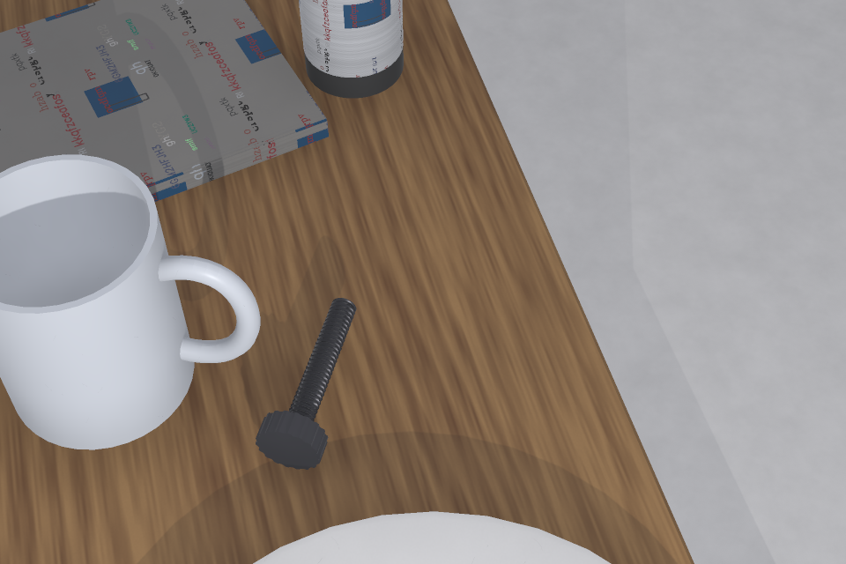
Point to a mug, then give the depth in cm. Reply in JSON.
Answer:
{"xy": [111, 334], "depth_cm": 49.8}

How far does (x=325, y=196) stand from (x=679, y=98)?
4.724ft

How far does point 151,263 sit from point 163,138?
0.554 feet

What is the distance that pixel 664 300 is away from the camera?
5.719 ft

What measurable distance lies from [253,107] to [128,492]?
0.223 m

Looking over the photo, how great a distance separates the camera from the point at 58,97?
2.202 feet

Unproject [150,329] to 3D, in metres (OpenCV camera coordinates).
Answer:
(-0.110, 0.019, 0.516)

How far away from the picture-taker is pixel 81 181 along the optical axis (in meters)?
0.534

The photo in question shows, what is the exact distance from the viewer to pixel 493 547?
50.2 cm

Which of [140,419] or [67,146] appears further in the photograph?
[67,146]

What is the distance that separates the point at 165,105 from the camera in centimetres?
66.7

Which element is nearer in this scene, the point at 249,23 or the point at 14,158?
the point at 14,158

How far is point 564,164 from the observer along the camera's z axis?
190.3cm

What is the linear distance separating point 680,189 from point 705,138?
116mm

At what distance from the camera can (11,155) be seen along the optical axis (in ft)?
2.116

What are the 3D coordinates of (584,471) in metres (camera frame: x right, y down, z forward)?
(0.069, 0.081, 0.544)

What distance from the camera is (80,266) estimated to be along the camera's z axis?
1.893 feet

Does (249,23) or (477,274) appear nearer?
(477,274)
